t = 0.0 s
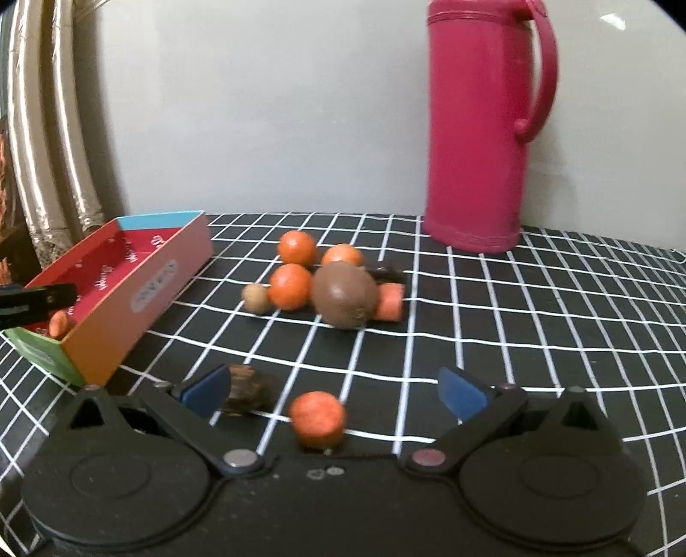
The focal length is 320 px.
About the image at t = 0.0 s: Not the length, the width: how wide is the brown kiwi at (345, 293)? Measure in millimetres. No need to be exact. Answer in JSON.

{"value_mm": 55}

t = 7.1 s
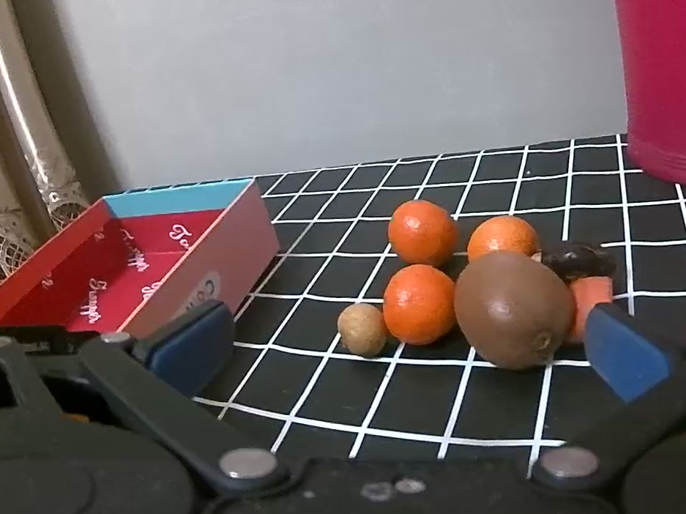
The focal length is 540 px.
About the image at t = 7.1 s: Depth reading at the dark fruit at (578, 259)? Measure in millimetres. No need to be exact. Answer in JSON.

{"value_mm": 252}

